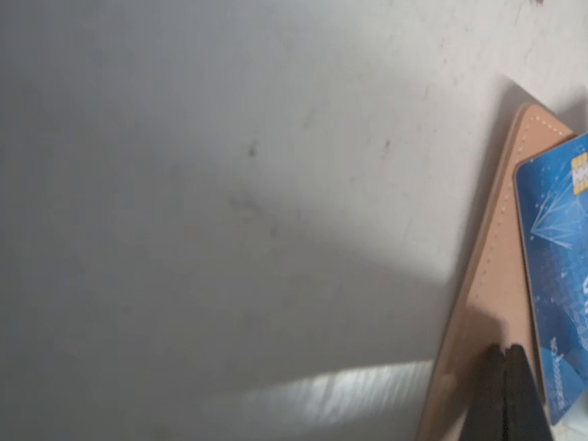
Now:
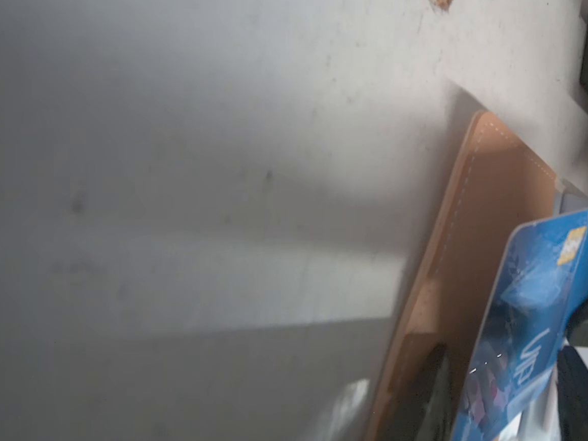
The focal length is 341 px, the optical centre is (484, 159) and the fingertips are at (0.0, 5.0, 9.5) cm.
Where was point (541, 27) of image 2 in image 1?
out of view
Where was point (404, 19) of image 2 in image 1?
[505, 9]
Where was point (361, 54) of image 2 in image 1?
[469, 38]
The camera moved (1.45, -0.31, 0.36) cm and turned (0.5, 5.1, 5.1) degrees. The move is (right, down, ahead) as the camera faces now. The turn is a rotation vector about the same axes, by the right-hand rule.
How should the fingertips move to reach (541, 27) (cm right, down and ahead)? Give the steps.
Match in image 1: out of view, so can't triangulate
Estimated depth ~ 14.1 cm
Right of the camera ~ 2.4 cm
Down from the camera ~ -5.1 cm
From the fingertips = (right, down, depth) - fingertips = (2.4, -5.1, 14.1) - (0.0, 5.0, 9.5) = (2.4, -10.1, 4.6) cm
Between the fingers? no
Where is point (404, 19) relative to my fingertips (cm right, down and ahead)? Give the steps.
Match in image 1: (505, 9)
Lens distortion: small
Without the rotation = (505, 9) rotated by (-0.5, -5.1, -5.1) degrees = (461, 13)
Parallax in x = 461 - 404 = 57 px
Pixels from centre = 461 - 484 = -23 px
Depth = (focal length * move right - pixels from centre * move ahead) / parallax = (341 * 1.45 - (-23) * 0.36) / 57 = (494.45 - (-8.28)) / 57 = 502.73 / 57 = 8.8 cm
Right of the camera ~ -2.1 cm
Down from the camera ~ -3.4 cm
From the fingertips = (right, down, depth) - fingertips = (-2.1, -3.4, 8.8) - (0.0, 5.0, 9.5) = (-2.1, -8.4, -0.7) cm
Between the fingers? no
